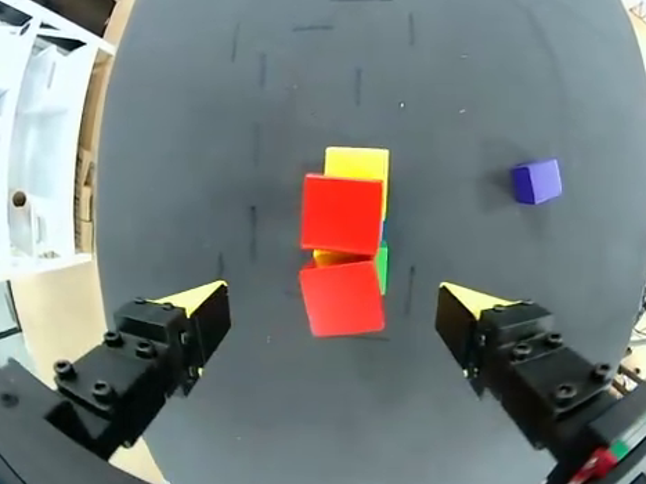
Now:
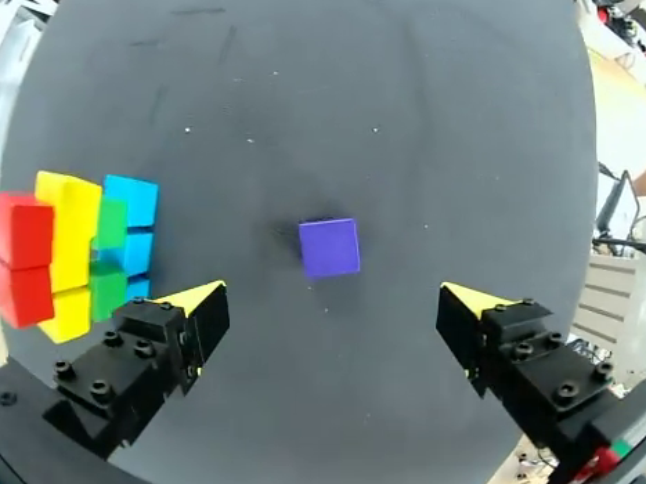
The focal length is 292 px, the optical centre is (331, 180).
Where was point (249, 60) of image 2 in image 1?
[438, 44]
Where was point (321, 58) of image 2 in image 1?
[491, 44]
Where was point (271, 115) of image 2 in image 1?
[471, 89]
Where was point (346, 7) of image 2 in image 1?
[491, 2]
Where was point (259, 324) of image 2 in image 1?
[486, 258]
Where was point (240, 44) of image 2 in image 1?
[423, 31]
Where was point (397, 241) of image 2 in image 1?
[563, 175]
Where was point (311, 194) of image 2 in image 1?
[512, 147]
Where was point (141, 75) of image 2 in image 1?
[325, 57]
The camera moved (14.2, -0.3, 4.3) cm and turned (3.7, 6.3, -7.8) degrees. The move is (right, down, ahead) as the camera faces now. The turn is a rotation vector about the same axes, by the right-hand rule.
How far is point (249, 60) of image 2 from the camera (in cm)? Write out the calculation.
Match in image 1: (438, 44)
Lens distortion: too large to triangulate
Depth by eye ≈ 19.6 cm
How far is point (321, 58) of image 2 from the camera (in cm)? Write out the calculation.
Match in image 1: (491, 44)
Lens distortion: too large to triangulate
Depth by eye ≈ 19.5 cm
